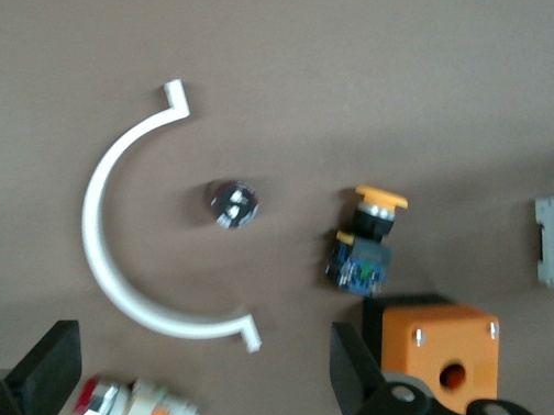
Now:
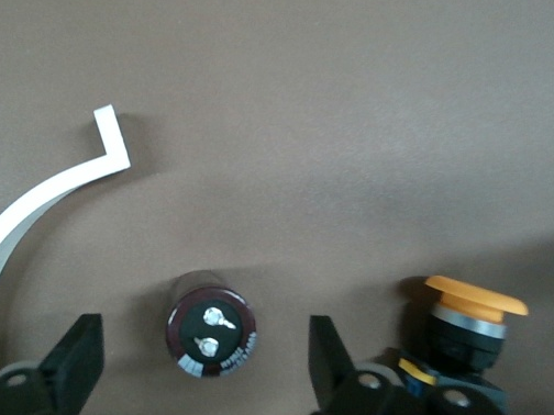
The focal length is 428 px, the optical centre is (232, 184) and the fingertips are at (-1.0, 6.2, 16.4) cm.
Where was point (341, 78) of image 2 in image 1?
[313, 62]
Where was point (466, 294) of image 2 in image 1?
[376, 196]
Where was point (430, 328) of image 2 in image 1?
[355, 216]
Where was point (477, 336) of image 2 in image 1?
[379, 219]
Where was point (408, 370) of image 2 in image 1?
[340, 238]
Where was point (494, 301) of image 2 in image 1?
[391, 199]
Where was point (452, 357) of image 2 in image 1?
[364, 230]
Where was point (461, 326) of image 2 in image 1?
[371, 214]
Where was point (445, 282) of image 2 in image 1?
[366, 189]
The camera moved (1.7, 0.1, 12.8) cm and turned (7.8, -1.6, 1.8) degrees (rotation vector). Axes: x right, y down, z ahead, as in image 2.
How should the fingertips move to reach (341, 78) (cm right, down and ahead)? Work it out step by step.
In image 1: (313, 62)
Lens distortion: small
Without the rotation = (313, 62) rotated by (-7.8, 1.6, -1.8) degrees = (320, 120)
Parallax in y = 120 − 78 = 42 px
Pixels from centre = 120 − 184 = -64 px
Depth = (focal length × move down − pixels from centre × move ahead) / parallax = (428 × 0.1 − (-64) × 12.8) / 42 = (42.8 − (-819.2)) / 42 = 862 / 42 = 20.5 cm
Right of the camera = (x − centre x) × depth / focal length = (341 − 232) × 20.5 / 428 = 5.2 cm
Down from the camera = (y − centre y) × depth / focal length = (78 − 184) × 20.5 / 428 = -5.1 cm
Offset = (right, down, depth) − fingertips = (5.2, -5.1, 20.5) − (-1.0, 6.2, 16.4) = (6.2, -11.3, 4.1) cm
Between the fingers? no
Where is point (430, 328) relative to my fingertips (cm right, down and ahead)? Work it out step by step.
In image 1: (355, 216)
Lens distortion: small
Without the rotation = (355, 216) rotated by (-7.8, 1.6, -1.8) degrees = (372, 272)
Parallax in x = 372 − 430 = -58 px
Pixels from centre = 372 − 232 = 140 px
Depth = (focal length × move right − pixels from centre × move ahead) / parallax = (428 × 1.7 − 140 × 12.8) / (-58) = (727.6 − 1792) / (-58) = -1064.4 / (-58) = 18.4 cm
Right of the camera = (x − centre x) × depth / focal length = (430 − 232) × 18.4 / 428 = 8.5 cm
Down from the camera = (y − centre y) × depth / focal length = (328 − 184) × 18.4 / 428 = 6.2 cm
Offset = (right, down, depth) − fingertips = (8.5, 6.2, 18.4) − (-1.0, 6.2, 16.4) = (9.5, 0.0, 2.0) cm
Between the fingers? no
